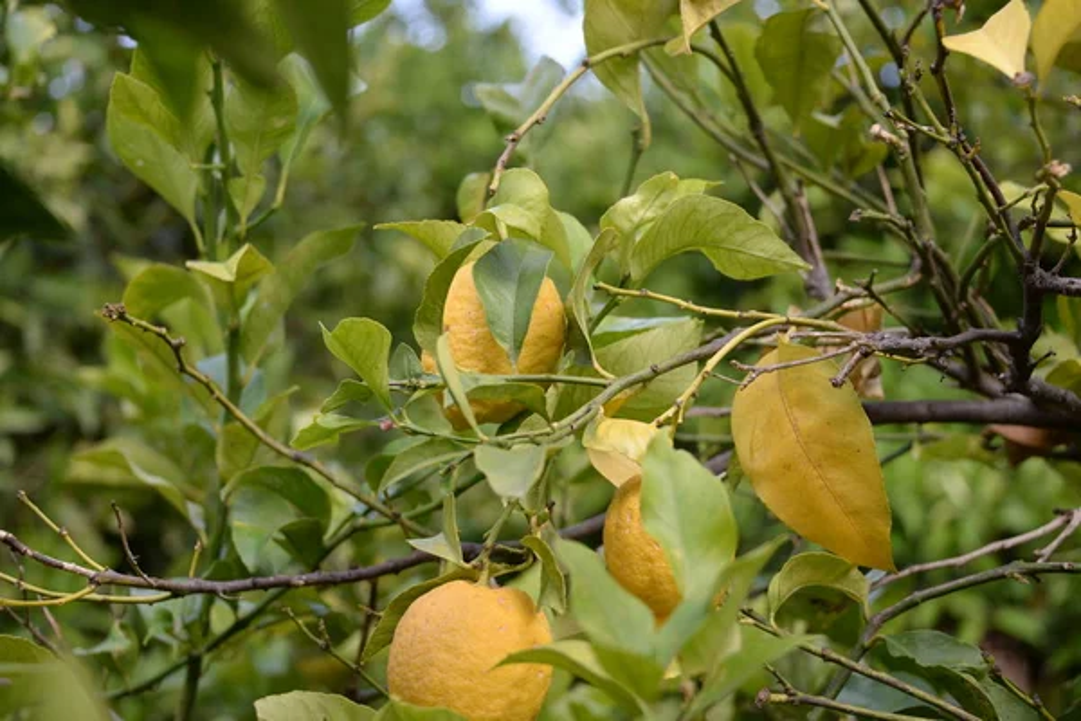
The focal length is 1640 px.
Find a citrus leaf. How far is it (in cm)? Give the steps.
Location: (815, 456)
Edges: (763, 359), (872, 566)
Span in the image = sqrt((872 - 763)^2 + (566 - 359)^2) = 234 px
True span ≈ 10.0 cm
Depth = focal length * true span / span in the image = 1640 * 10.0 / 234 = 70.1 cm
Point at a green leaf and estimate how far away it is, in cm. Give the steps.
Location: (714, 240)
Edges: (645, 233), (806, 264)
Span in the image = sqrt((806 - 645)^2 + (264 - 233)^2) = 164 px
True span ≈ 7.3 cm
Depth = focal length * true span / span in the image = 1640 * 7.3 / 164 = 73.0 cm
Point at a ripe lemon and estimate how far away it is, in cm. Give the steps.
Location: (490, 350)
Edges: (447, 413), (557, 292)
Span in the image = sqrt((557 - 447)^2 + (413 - 292)^2) = 164 px
True span ≈ 7.4 cm
Depth = focal length * true span / span in the image = 1640 * 7.4 / 164 = 74.0 cm
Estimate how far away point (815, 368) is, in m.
0.706
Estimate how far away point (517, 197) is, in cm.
76.4
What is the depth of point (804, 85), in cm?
93.9
